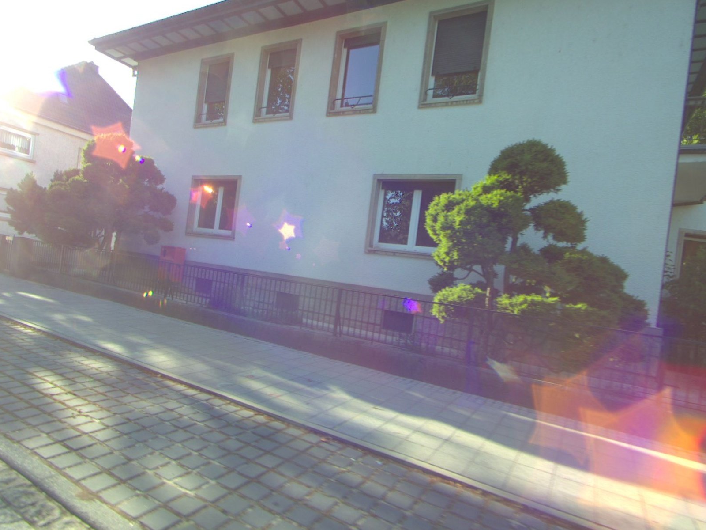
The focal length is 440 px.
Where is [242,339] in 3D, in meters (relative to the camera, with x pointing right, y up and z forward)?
(-1.93, -1.24, 7.44)

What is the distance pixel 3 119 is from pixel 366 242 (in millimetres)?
21349

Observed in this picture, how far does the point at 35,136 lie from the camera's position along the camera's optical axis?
2190cm

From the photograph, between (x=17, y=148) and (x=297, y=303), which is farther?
(x=17, y=148)

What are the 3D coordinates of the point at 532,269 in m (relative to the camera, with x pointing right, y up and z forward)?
(2.32, -0.06, 5.78)

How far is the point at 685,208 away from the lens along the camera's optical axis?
12.2 m

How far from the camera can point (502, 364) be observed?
273 inches

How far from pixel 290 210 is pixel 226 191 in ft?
15.1

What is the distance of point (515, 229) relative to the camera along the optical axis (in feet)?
19.8

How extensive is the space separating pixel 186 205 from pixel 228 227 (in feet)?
6.66

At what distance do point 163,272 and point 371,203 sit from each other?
667 cm

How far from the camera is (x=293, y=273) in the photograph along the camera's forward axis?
1100 cm

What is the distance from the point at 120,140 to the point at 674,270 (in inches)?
587

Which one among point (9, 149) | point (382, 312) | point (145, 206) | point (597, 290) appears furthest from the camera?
point (9, 149)

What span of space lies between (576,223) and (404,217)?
9.35 meters

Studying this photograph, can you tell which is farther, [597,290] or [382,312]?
[382,312]

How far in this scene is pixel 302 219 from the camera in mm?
10971

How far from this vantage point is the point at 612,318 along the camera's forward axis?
565 cm

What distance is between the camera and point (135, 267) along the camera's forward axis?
45.3ft

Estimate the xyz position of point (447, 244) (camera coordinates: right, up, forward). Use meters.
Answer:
(1.33, 0.28, 6.27)

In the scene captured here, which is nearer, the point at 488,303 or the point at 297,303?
the point at 488,303

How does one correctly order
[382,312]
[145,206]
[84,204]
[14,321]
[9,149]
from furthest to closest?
[9,149] → [145,206] → [84,204] → [382,312] → [14,321]

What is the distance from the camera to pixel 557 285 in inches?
228
